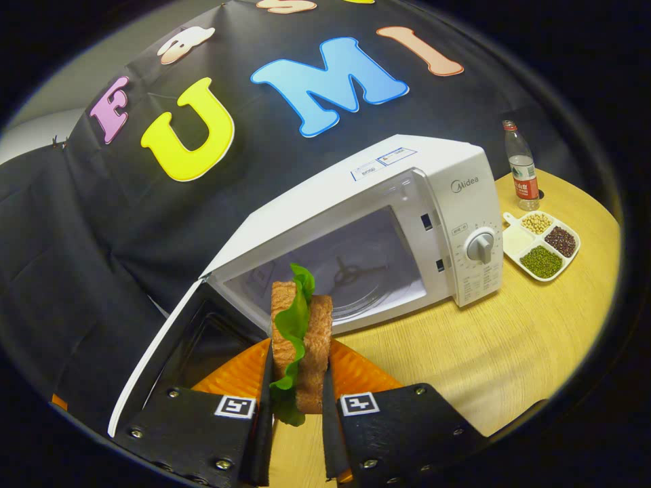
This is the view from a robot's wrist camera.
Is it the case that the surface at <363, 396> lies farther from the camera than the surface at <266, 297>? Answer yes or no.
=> No
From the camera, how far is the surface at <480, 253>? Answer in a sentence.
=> The camera sees the surface at <480, 253> at a depth of 20.5 cm.
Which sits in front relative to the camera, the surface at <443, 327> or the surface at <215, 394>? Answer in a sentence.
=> The nearer to the camera, of the surface at <443, 327> and the surface at <215, 394>, is the surface at <215, 394>.
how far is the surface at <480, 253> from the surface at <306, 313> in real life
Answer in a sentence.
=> The real-world distance between the surface at <306, 313> and the surface at <480, 253> is approximately 21.2 cm.
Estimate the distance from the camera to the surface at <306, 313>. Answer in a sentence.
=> Looking through the camera, the surface at <306, 313> is about 11.9 cm away.
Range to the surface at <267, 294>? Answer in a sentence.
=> The surface at <267, 294> appears at a camera distance of 37.6 cm.
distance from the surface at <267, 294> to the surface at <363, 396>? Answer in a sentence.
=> The distance of the surface at <267, 294> from the surface at <363, 396> is about 33.7 cm.
